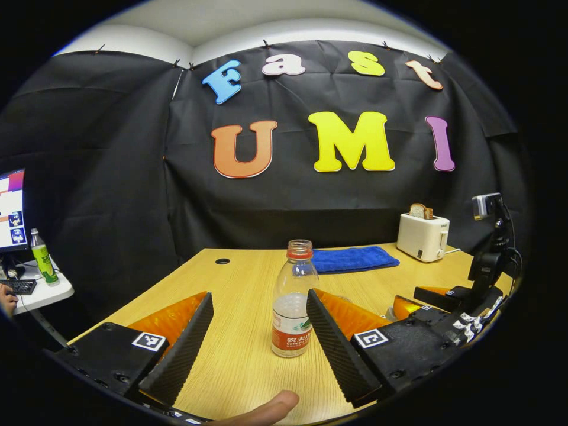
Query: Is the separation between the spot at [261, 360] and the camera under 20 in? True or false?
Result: True.
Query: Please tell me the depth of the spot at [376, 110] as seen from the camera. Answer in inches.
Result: About 25.3 in from the camera.
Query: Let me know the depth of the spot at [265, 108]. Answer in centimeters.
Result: That's 72.2 cm.
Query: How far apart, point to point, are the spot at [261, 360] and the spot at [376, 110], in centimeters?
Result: About 97.5 cm apart.
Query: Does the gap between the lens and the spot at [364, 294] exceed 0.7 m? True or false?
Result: False.
